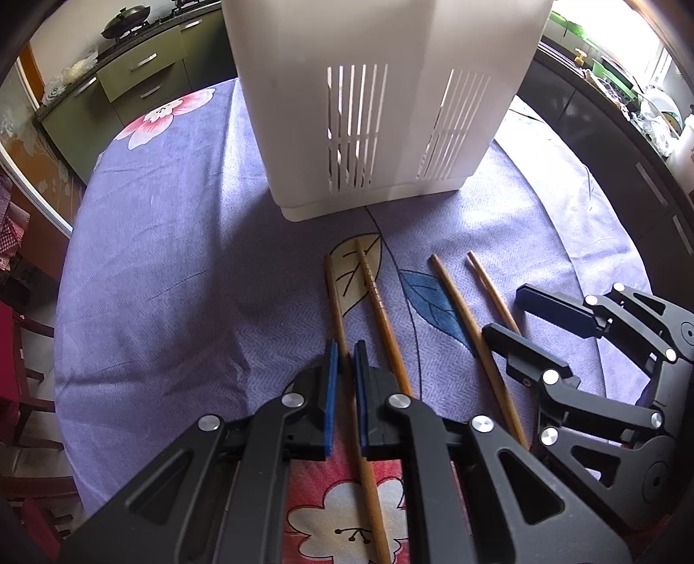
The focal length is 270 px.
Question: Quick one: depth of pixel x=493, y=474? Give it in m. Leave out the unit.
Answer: 0.046

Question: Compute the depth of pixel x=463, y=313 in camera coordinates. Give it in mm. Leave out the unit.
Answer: 137

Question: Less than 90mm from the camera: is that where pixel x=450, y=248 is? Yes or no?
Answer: No

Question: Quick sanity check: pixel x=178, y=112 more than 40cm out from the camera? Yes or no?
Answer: No

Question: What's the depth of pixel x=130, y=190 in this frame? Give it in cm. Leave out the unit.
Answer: 17.4

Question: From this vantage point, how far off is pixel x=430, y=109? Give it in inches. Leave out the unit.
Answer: 3.9

